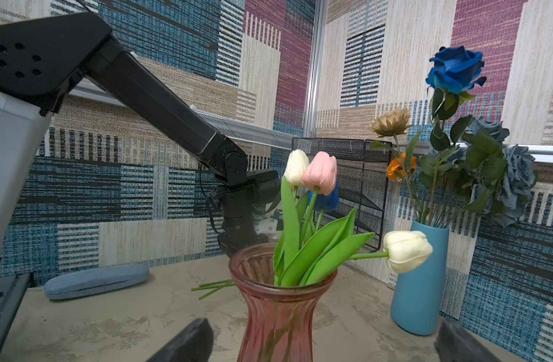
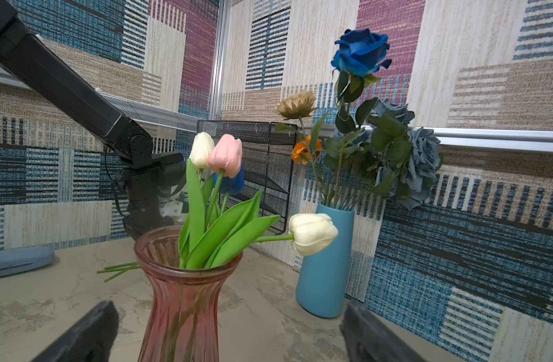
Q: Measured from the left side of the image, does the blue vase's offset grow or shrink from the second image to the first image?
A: grow
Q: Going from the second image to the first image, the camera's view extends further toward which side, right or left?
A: left
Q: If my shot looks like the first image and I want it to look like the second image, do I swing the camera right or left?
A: right
